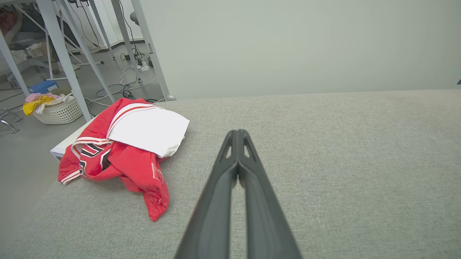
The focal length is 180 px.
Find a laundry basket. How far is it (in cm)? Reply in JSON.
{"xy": [61, 113], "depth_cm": 104.3}
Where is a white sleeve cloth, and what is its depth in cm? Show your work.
Location: (151, 128)
Opposite edges: (122, 118), (181, 140)
Span in the image = √((181 - 122)² + (140 - 118)²) = 63 px
Physical span ≈ 10.2 cm
Depth = focal length × physical span / span in the image = 180 × 10.2 / 63 = 29.1 cm
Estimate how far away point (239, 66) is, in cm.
64.5
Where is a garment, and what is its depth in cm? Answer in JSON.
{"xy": [99, 159], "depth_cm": 24.9}
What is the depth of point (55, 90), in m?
1.178
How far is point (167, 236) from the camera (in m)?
0.207
